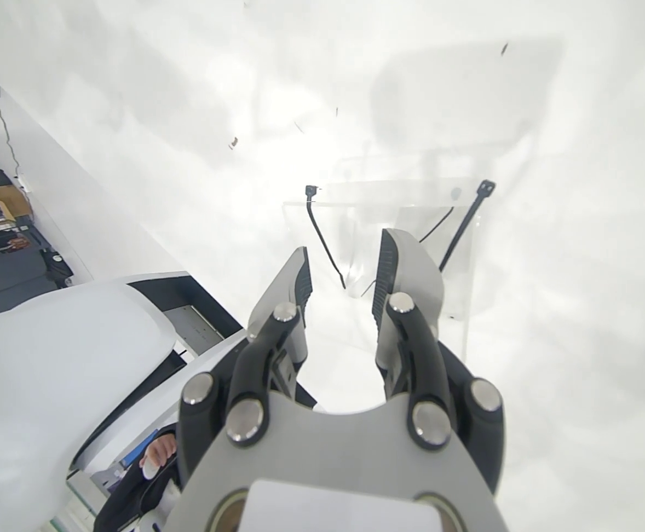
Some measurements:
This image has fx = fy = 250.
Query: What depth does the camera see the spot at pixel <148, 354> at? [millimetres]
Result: 358 millimeters
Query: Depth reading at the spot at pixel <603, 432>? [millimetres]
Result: 136 millimeters
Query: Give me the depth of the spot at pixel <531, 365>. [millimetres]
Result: 140 millimeters
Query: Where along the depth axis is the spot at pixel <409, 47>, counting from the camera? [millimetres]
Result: 99 millimeters
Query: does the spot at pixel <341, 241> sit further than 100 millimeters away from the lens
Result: yes
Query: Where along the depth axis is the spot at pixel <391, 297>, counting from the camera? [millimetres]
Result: 84 millimeters
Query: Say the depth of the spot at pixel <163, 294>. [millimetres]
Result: 564 millimeters
